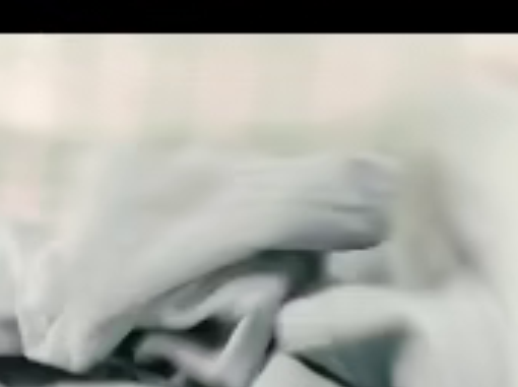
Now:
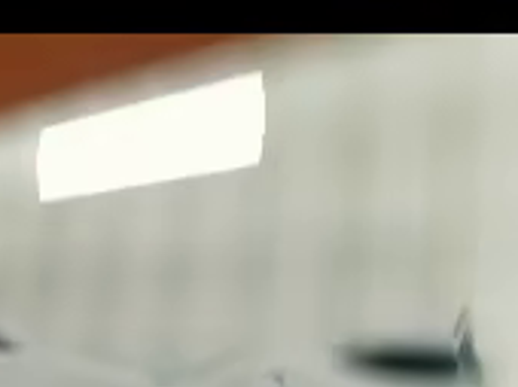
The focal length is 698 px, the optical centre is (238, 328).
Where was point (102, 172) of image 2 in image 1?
out of view
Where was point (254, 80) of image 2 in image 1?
out of view
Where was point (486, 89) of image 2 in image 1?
out of view
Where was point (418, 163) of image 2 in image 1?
out of view
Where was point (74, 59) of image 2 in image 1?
out of view
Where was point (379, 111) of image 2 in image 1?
out of view
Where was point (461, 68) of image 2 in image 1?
out of view
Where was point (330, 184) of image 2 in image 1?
out of view
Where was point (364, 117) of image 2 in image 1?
out of view
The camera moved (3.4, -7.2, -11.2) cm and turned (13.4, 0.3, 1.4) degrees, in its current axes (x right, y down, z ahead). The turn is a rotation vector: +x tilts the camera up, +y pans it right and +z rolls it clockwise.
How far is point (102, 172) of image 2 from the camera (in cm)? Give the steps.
Match in image 1: out of view, so can't triangulate
Estimated depth ≈ 61.9 cm
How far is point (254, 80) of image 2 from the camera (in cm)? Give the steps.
Match in image 1: out of view, so can't triangulate
Estimated depth ≈ 54.8 cm
